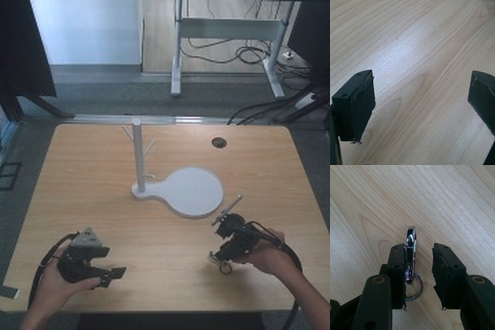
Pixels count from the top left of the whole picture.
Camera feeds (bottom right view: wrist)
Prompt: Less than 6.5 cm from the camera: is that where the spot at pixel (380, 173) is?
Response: no

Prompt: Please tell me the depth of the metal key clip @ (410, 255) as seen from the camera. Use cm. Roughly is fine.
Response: 10 cm

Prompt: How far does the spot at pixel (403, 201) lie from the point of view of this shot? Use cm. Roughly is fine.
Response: 13 cm

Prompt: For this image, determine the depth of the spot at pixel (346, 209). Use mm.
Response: 138 mm

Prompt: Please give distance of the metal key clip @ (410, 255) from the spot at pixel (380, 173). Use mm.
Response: 86 mm

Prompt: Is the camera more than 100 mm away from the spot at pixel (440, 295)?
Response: no

